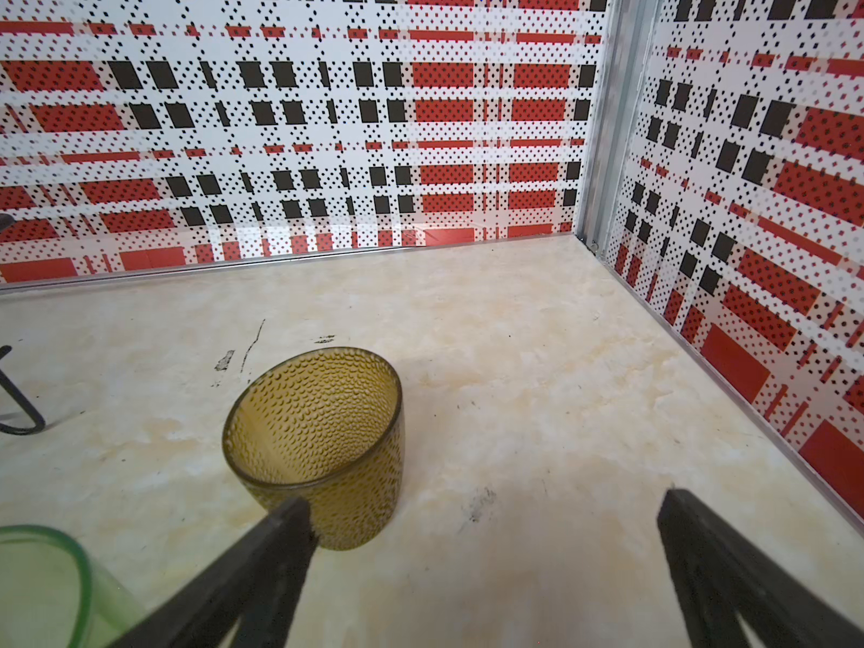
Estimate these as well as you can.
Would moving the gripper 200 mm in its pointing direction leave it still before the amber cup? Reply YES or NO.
NO

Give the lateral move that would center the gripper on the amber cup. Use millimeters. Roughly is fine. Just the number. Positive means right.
-93

